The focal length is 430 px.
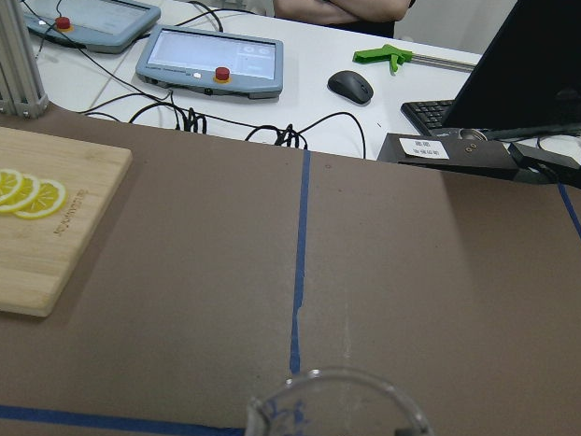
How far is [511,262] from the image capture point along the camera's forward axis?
1.807 feet

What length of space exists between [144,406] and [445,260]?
0.374 meters

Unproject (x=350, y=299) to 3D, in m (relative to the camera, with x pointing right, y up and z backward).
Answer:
(0.066, -0.090, -0.476)

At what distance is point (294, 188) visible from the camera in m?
0.583

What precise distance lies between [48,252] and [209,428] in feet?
0.781

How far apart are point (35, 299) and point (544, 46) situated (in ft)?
2.243

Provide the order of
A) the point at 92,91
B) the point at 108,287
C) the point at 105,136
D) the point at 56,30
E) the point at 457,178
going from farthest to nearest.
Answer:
the point at 56,30 > the point at 92,91 > the point at 457,178 > the point at 105,136 > the point at 108,287

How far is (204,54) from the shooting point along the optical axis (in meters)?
0.927

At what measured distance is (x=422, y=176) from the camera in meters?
0.640

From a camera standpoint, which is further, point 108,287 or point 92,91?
point 92,91

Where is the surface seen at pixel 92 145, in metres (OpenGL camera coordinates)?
(-0.253, 0.093, -0.551)

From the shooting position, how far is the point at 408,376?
0.425 meters

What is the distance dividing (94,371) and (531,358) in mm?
437

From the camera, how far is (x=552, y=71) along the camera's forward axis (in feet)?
2.060

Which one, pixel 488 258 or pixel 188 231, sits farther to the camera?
pixel 488 258

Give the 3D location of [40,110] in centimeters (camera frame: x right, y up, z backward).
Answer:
(-33.7, 14.5, -58.3)

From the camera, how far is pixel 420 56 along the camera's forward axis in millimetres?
1120

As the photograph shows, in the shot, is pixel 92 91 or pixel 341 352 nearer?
pixel 341 352

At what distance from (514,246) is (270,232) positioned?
1.070 ft

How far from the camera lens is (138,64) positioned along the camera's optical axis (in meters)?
0.867

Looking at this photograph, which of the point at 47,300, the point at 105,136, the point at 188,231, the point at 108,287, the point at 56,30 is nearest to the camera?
the point at 47,300

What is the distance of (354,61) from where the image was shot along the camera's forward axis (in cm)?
107.2

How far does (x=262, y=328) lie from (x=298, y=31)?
92.9 centimetres
